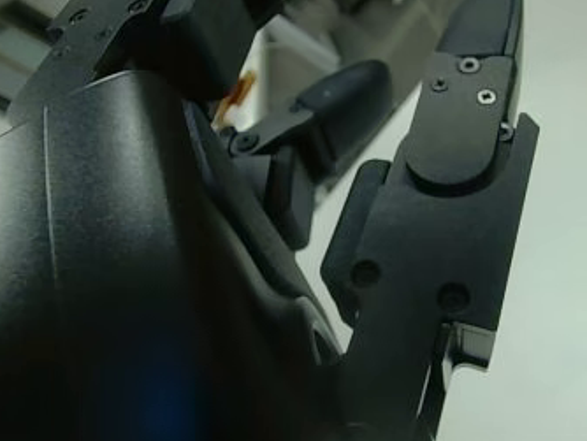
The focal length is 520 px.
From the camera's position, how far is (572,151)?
359 millimetres

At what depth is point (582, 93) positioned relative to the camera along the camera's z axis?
0.38 metres

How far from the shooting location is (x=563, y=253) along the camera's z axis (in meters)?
0.33

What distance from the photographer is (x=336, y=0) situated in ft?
11.02

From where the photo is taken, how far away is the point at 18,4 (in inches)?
153.88

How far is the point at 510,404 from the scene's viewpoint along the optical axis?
31.3 centimetres

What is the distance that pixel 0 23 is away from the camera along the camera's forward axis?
3.69m

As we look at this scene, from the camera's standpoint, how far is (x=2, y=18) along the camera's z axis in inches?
146.78

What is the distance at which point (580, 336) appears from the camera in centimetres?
29.2
